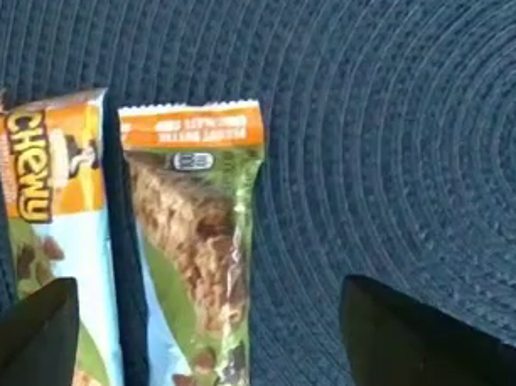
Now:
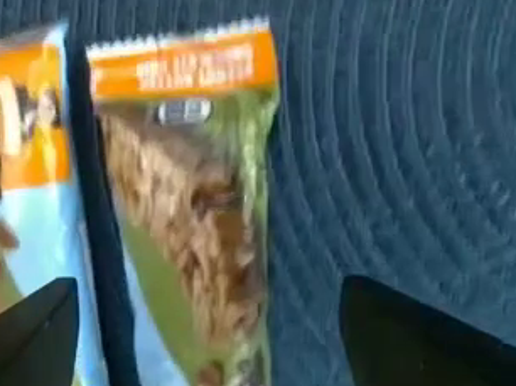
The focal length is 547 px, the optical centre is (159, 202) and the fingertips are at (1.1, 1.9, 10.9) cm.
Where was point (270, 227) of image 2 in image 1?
[253, 250]
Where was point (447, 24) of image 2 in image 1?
[386, 107]
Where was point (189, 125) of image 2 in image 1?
[197, 172]
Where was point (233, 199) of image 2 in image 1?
[228, 229]
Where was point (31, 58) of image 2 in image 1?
[77, 113]
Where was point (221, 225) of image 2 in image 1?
[218, 247]
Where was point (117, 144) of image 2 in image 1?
[141, 183]
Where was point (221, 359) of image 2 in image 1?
[215, 347]
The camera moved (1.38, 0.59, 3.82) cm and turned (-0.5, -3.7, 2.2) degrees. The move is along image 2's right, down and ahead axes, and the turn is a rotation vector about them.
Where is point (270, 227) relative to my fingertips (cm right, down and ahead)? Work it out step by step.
In image 1: (253, 250)
Lens distortion: small
Without the rotation = (253, 250) rotated by (0.5, 3.7, -2.2) degrees = (291, 241)
Parallax in x = 291 - 270 = 21 px
Pixels from centre = 291 - 159 = 132 px
Depth = (focal length × move right - pixels from centre × move ahead) / parallax = (547 × 1.38 - 132 × 3.82) / 21 = (754.86 - 504.24) / 21 = 250.62 / 21 = 11.9 cm
Right of the camera = (x - centre x) × depth / focal length = (270 - 159) × 11.9 / 547 = 2.4 cm
Down from the camera = (y - centre y) × depth / focal length = (227 - 202) × 11.9 / 547 = 0.5 cm
From the fingertips = (right, down, depth) - fingertips = (2.4, 0.5, 11.9) - (1.1, 1.9, 10.9) = (1.3, -1.4, 1.0) cm
Between the fingers? maybe
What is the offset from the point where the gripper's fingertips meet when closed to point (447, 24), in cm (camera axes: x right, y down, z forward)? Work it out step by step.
In image 1: (386, 107)
Lens distortion: small
Without the rotation = (386, 107) rotated by (0.5, 3.7, -2.2) degrees = (425, 90)
Parallax in y = 90 - 24 = 66 px
Pixels from centre = 90 - 202 = -112 px
Depth = (focal length × move down - pixels from centre × move ahead) / parallax = (547 × 0.59 - (-112) × 3.82) / 66 = (322.73 - (-427.84)) / 66 = 750.57 / 66 = 11.4 cm
Right of the camera = (x - centre x) × depth / focal length = (447 - 159) × 11.4 / 547 = 6.0 cm
Down from the camera = (y - centre y) × depth / focal length = (24 - 202) × 11.4 / 547 = -3.7 cm
From the fingertips = (right, down, depth) - fingertips = (6.0, -3.7, 11.4) - (1.1, 1.9, 10.9) = (4.9, -5.6, 0.5) cm
Between the fingers? no
